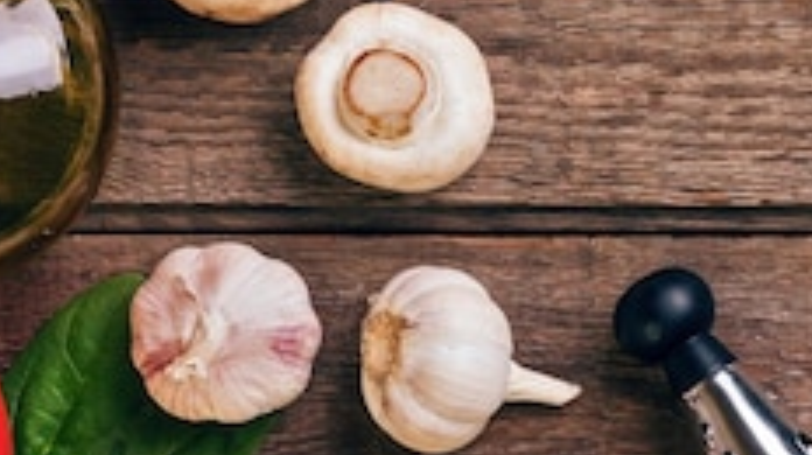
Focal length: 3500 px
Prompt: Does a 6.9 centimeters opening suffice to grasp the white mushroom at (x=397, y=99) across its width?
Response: Yes

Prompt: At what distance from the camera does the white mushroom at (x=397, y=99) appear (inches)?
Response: 33.4 inches

